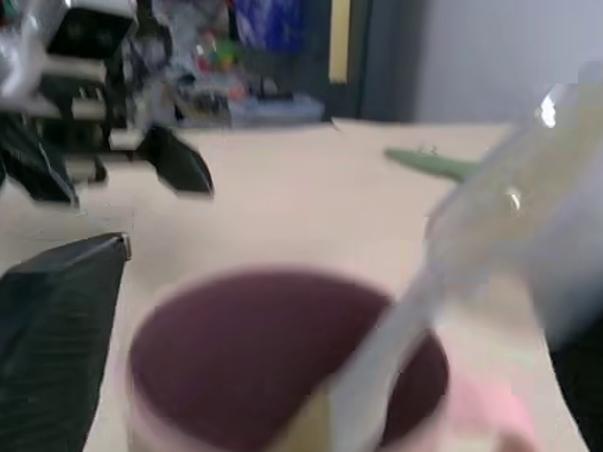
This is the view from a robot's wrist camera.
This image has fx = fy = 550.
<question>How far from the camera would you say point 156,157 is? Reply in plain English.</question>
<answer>The distance between the lens and point 156,157 is 13.2 inches.</answer>
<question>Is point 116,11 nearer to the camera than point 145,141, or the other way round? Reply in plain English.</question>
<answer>Looking at point 145,141 and point 116,11, the camera sits closer to point 116,11.</answer>
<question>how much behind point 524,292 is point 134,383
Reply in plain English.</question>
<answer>The additional distance from the camera to point 134,383, beyond point 524,292, is 2.3 inches.</answer>
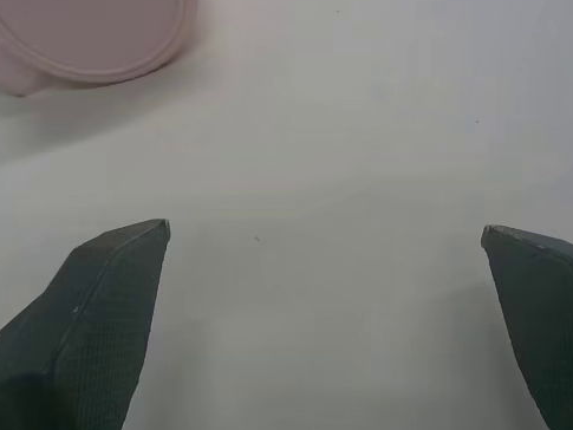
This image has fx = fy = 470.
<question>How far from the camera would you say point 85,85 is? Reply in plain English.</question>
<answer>The distance between the lens and point 85,85 is 7.0 inches.</answer>
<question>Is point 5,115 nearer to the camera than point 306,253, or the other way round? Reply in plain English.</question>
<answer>Looking at point 306,253 and point 5,115, the camera sits closer to point 306,253.</answer>
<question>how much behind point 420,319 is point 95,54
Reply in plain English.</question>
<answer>The additional distance from the camera to point 95,54, beyond point 420,319, is 2.1 inches.</answer>
